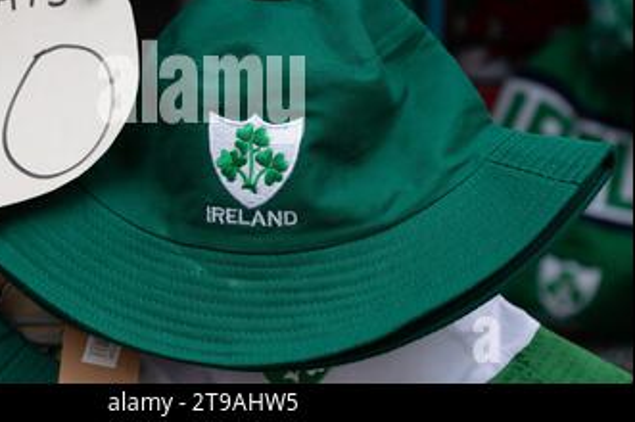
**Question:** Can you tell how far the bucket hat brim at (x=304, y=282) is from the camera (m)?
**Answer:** 0.963 metres

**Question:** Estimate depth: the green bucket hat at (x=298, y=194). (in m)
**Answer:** 0.964 metres

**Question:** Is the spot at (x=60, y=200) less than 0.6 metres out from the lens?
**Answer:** No

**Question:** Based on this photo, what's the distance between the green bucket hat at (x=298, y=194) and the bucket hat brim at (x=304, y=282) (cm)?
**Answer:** 4.4 centimetres

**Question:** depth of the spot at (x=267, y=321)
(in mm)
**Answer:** 958 millimetres

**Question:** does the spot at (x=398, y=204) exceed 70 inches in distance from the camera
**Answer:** No

